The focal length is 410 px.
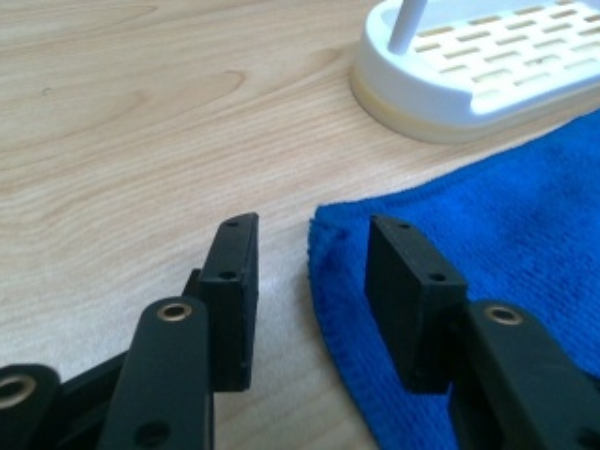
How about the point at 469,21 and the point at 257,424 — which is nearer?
the point at 257,424

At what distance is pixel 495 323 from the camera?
68 millimetres

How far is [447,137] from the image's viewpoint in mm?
159

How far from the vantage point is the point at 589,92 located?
0.189m

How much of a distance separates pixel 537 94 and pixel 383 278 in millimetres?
123

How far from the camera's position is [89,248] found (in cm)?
11.4

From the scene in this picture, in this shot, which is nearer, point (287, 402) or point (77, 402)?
point (77, 402)

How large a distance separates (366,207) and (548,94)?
9.6 cm

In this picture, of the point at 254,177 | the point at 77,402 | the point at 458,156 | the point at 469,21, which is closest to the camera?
the point at 77,402

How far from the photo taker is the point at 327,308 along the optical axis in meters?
0.115

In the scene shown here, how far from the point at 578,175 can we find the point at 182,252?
145 millimetres

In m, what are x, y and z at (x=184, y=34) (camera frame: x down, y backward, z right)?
(-0.087, -0.181, -0.053)

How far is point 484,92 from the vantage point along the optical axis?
0.162 metres

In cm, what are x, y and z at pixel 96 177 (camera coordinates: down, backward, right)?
(-1.6, -12.9, -6.7)

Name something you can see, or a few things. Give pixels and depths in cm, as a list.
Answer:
- blue rectangular microfibre cloth [531,233]: 13.9 cm

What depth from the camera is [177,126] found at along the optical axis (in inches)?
5.80

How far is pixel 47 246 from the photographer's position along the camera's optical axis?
112 mm
